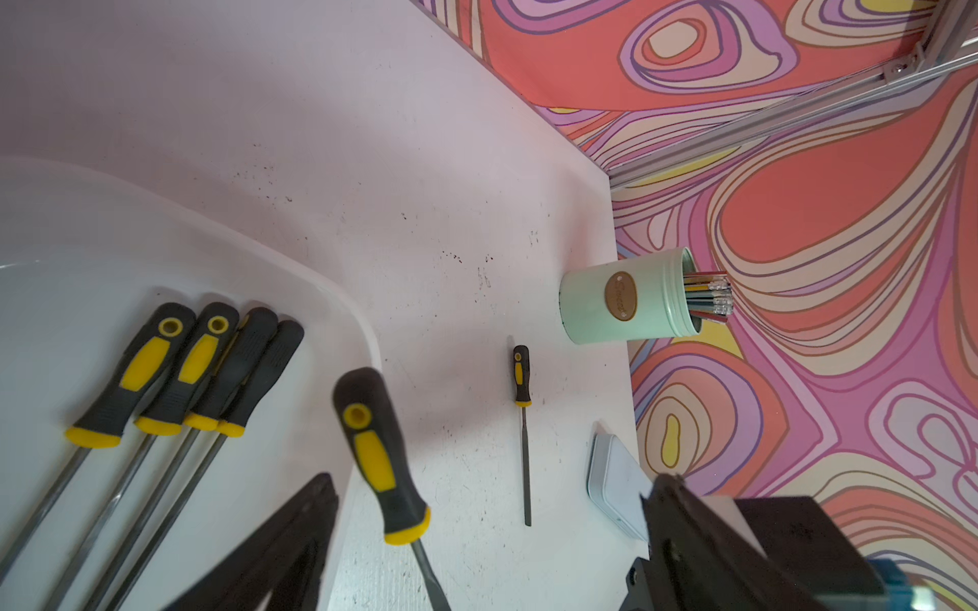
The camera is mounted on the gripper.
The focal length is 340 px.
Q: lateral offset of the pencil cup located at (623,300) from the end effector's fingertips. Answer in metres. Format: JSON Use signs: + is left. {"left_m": -0.165}
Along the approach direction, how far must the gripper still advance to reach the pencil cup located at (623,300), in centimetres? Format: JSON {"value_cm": 31.8}
